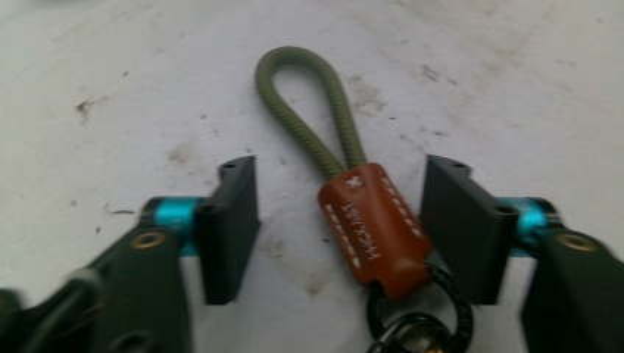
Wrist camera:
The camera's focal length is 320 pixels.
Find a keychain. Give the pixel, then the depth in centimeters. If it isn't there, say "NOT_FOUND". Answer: [371, 221], 9 centimeters
